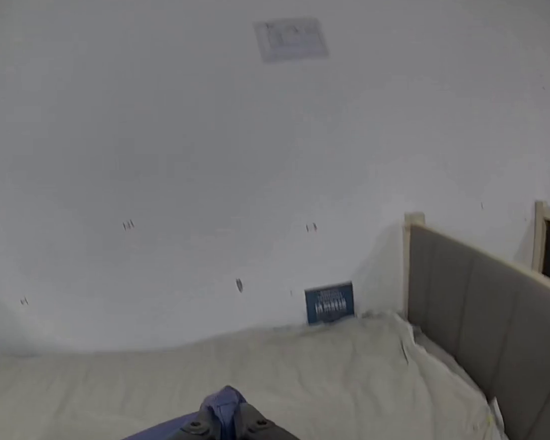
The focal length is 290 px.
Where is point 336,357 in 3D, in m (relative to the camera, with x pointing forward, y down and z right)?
(0.721, 0.373, 0.182)

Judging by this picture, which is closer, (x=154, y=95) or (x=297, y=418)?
(x=297, y=418)

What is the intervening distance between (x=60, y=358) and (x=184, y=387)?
67.6cm

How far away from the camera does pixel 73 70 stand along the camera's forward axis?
0.786 metres

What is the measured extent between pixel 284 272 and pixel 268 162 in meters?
0.368

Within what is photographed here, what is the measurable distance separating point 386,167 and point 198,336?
90.2 cm

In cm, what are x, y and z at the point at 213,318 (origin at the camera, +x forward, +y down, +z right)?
(95.8, 34.9, -21.7)

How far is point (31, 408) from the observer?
526 millimetres

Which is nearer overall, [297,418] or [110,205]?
[297,418]

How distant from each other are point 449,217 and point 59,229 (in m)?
1.470

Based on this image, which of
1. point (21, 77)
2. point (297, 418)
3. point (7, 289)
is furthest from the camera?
point (7, 289)

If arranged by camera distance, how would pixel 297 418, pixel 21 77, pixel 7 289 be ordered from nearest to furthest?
pixel 297 418, pixel 21 77, pixel 7 289

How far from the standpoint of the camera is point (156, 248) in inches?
35.77

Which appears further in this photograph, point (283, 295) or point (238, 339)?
point (283, 295)

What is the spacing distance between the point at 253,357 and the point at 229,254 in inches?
13.59

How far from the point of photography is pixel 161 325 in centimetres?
94.2

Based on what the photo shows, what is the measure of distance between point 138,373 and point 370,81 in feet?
4.076

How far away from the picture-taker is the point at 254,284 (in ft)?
3.137

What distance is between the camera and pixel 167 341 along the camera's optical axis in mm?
951

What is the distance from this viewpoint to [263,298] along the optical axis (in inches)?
37.99

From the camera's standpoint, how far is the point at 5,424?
42.8cm

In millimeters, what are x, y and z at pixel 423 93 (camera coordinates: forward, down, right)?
(920, -482, 545)

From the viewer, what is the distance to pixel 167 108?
0.852 metres
